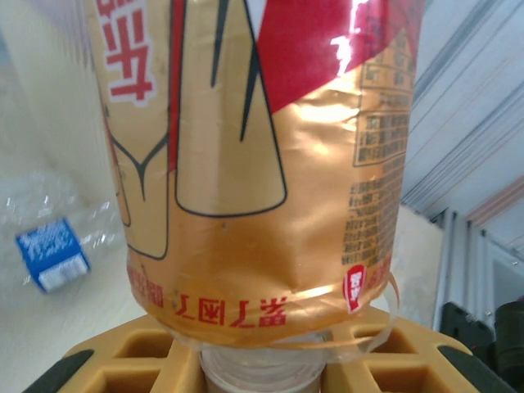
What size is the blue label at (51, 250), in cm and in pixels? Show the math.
True span ~ 5.4 cm
Endpoints: (40, 227), (66, 282)
Apparent span = sqrt((66 - 40)**2 + (282 - 227)**2) = 61 px
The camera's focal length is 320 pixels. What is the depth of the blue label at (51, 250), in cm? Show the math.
Distance = focal length * true span / apparent span = 320 * 5.4 / 61 = 28.3 cm
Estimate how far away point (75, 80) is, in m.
0.223
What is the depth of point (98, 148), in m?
0.268
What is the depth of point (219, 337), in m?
0.055
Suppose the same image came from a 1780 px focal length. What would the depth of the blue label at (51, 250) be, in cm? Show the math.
Distance = focal length * true span / apparent span = 1780 * 5.4 / 61 = 157.6 cm
